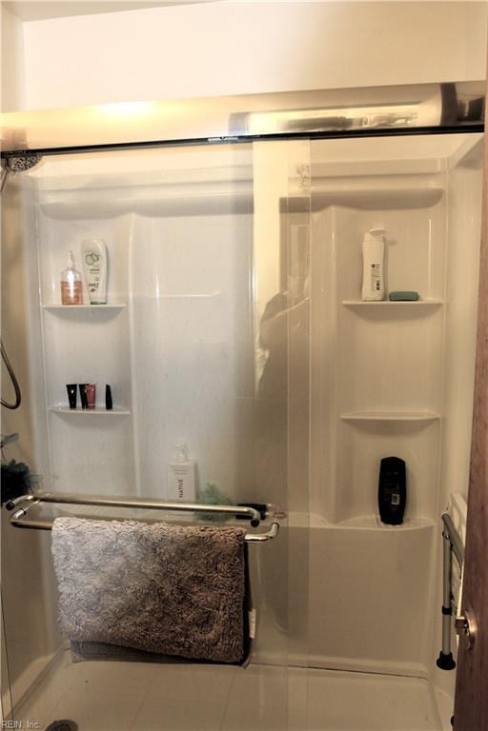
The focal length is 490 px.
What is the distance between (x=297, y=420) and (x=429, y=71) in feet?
3.80

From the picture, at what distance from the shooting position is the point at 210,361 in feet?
5.10

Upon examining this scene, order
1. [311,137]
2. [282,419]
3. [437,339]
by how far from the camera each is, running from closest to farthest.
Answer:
[311,137], [282,419], [437,339]

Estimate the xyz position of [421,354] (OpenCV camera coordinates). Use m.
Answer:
(0.64, -0.04, 1.74)

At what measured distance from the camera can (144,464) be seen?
5.29 feet

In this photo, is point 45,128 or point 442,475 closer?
point 45,128

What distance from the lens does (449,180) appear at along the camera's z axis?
163cm

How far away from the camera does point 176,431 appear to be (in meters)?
1.60

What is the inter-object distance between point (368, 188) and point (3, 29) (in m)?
1.29

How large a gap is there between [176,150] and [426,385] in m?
1.16

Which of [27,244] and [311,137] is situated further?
[27,244]

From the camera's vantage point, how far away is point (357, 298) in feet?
5.76

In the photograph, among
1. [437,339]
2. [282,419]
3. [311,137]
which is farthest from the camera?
[437,339]

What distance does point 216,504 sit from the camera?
1407 millimetres

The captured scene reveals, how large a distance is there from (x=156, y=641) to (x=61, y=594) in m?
0.29

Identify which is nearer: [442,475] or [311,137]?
[311,137]

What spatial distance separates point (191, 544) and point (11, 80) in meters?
1.57

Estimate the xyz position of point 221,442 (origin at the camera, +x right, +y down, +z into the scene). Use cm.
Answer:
(-7, 24, 151)

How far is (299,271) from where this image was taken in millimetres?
1313

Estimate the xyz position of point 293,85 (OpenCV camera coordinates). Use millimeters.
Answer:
(158, -901, 1559)

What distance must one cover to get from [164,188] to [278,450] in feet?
2.84

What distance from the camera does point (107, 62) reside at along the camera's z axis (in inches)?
64.1

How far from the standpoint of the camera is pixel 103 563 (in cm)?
123
